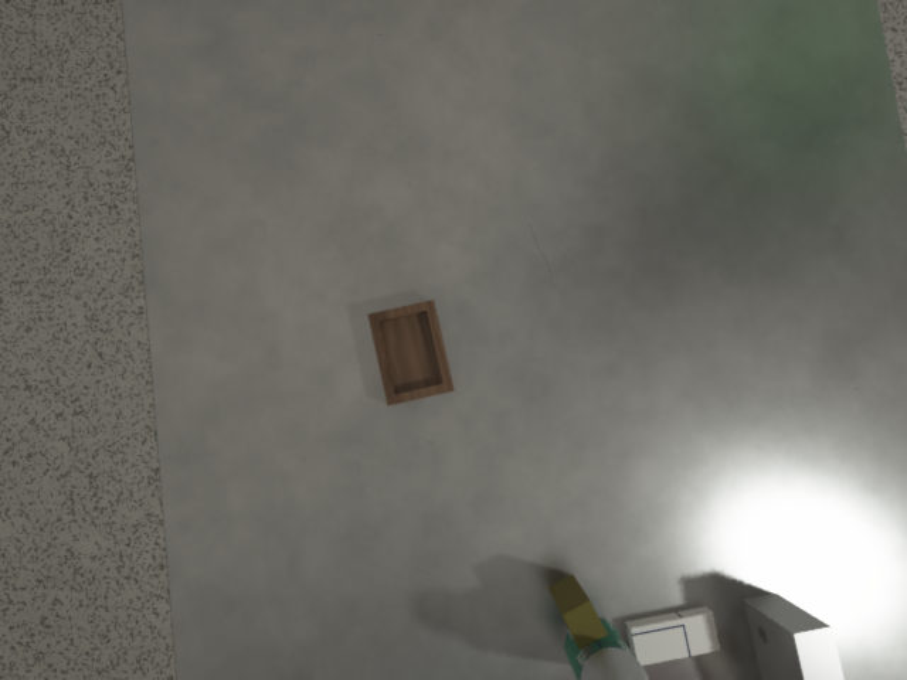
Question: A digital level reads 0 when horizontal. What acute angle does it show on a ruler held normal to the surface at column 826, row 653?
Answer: 90 degrees

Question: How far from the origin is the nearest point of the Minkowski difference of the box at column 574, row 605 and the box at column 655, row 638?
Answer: 1.4 inches

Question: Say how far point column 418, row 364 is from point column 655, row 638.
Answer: 12.4 inches

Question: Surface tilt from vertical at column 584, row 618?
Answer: 90 degrees

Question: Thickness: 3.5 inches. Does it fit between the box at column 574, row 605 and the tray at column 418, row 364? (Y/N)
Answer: Y

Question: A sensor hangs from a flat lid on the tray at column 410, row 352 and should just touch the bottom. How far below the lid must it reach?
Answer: 0.5 inches

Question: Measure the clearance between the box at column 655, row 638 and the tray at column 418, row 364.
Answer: 10.0 inches

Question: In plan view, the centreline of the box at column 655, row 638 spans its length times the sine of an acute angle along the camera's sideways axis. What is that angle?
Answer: 79 degrees

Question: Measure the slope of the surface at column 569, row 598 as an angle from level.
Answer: 90 degrees

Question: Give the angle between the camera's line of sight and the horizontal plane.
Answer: 85 degrees

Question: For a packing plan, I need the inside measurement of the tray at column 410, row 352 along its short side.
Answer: 1.7 inches

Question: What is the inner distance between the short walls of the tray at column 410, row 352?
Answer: 2.7 inches

